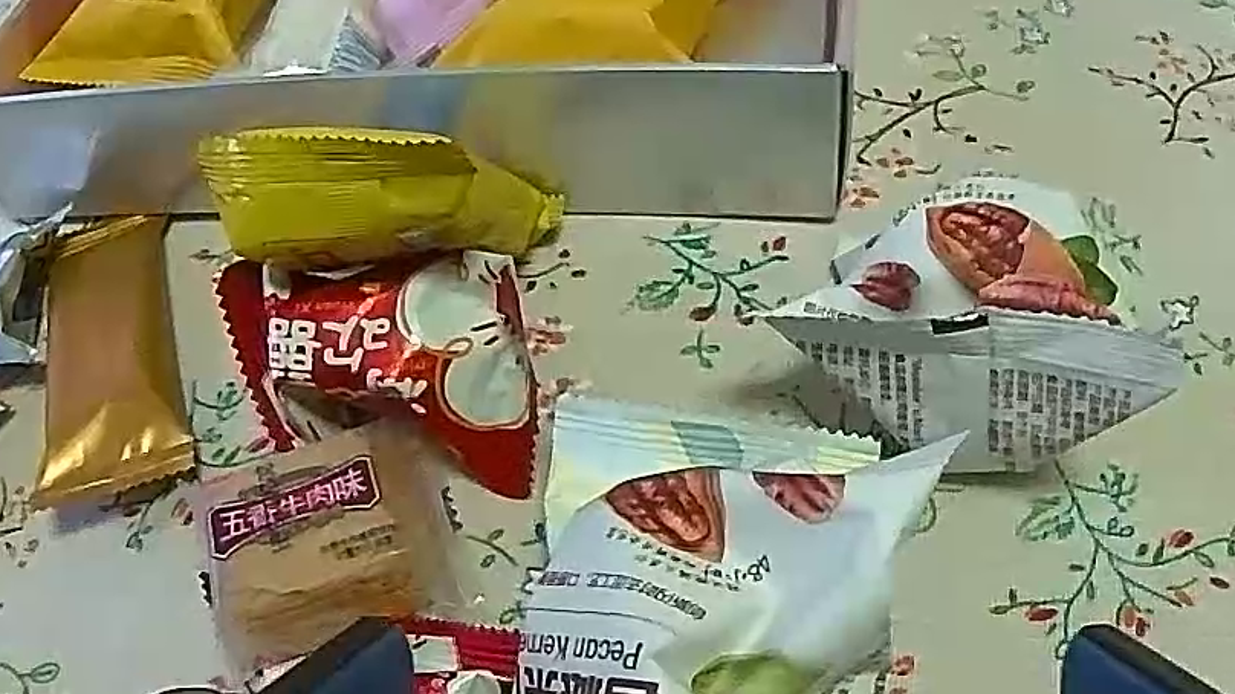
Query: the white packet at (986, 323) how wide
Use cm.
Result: 5.4
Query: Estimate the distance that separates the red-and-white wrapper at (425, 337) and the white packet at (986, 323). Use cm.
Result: 10.6
